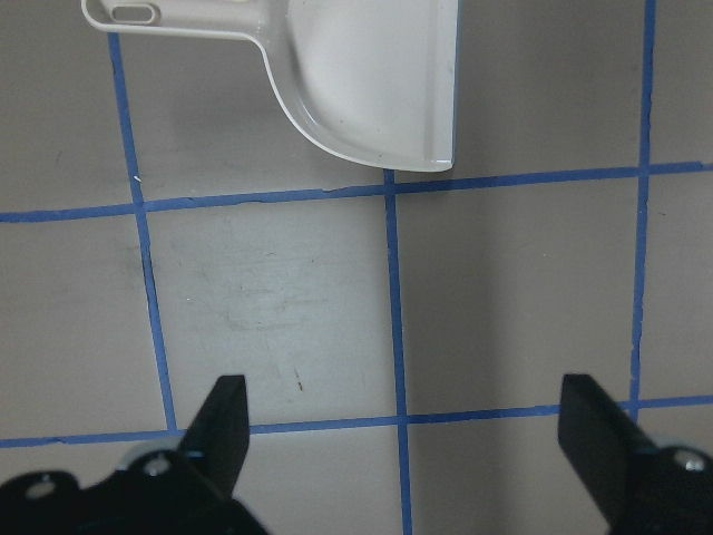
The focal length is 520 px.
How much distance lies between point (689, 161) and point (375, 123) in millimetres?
298

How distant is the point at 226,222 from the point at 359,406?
224 millimetres

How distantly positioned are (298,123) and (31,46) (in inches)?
10.50

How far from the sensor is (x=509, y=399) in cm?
51.7

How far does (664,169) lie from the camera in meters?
0.484

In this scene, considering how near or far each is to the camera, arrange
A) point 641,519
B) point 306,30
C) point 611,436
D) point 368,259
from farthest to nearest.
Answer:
point 368,259 → point 306,30 → point 611,436 → point 641,519

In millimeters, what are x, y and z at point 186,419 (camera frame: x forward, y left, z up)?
(516, 175, -154)

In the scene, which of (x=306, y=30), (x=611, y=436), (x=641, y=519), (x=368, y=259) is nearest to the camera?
(x=641, y=519)

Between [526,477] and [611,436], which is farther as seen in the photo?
[526,477]

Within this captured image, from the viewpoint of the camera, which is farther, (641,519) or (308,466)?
(308,466)

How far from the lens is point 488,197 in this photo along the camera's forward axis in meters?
0.487

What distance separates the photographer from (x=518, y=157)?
0.479m

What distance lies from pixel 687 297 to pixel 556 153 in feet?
0.650

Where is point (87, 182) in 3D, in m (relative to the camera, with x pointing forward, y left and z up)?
(0.485, 0.258, 0.079)

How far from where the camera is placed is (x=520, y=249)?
50.1 centimetres

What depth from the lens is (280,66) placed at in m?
0.421

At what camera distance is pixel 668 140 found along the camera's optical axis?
48.5 cm

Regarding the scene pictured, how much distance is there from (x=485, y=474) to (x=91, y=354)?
0.411 m

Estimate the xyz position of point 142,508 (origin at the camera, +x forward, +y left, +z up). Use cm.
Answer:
(8.9, 3.8, -4.2)

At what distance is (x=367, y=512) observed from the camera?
529mm

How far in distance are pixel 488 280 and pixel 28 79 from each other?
18.67 inches

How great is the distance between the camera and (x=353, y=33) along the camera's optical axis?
445 millimetres

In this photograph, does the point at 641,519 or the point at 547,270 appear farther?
the point at 547,270
